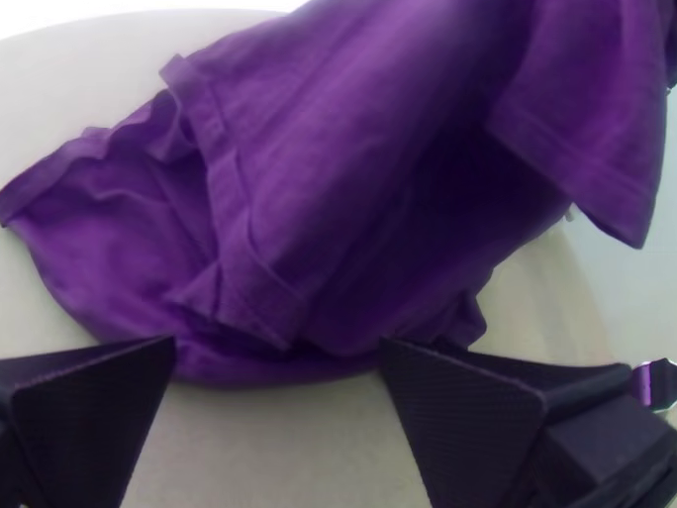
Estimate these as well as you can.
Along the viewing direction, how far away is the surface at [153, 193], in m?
About 0.152 metres
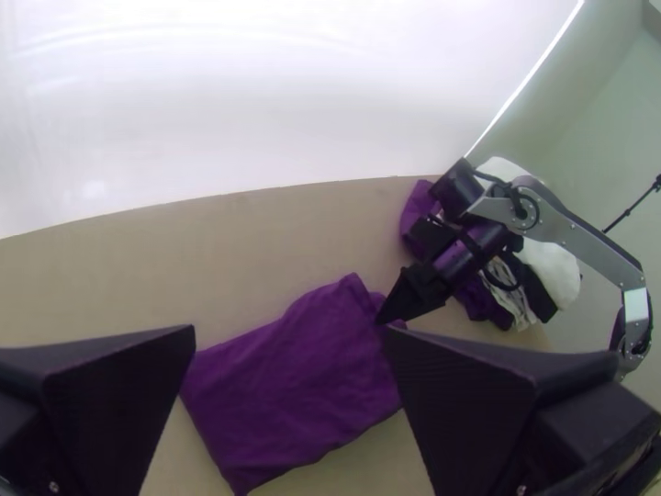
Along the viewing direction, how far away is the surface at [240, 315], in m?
About 0.390 metres
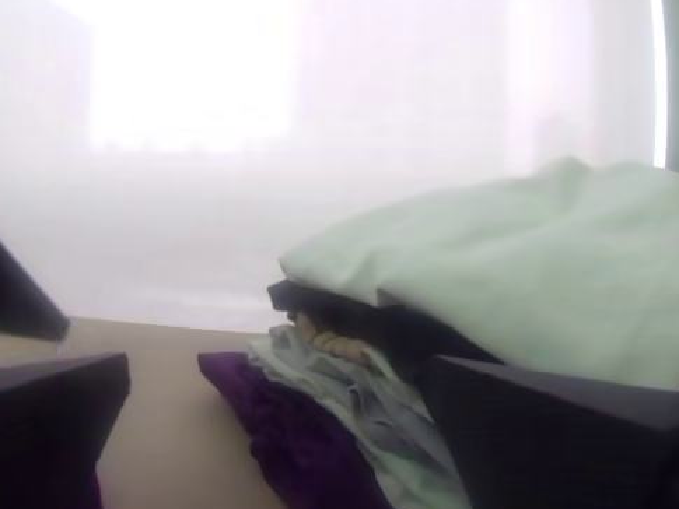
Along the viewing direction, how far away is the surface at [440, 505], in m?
About 0.201 metres
